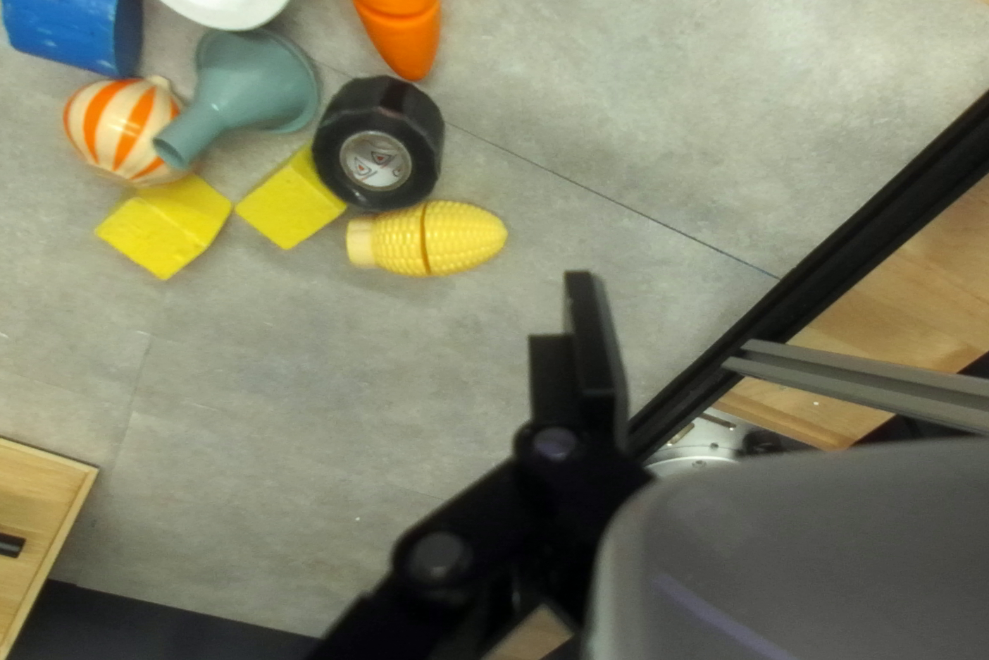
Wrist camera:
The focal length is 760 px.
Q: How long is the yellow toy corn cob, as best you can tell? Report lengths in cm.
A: Roughly 8.0 cm at its longest.
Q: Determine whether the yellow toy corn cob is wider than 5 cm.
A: nope
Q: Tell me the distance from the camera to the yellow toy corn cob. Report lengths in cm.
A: Maybe 36.7 cm.
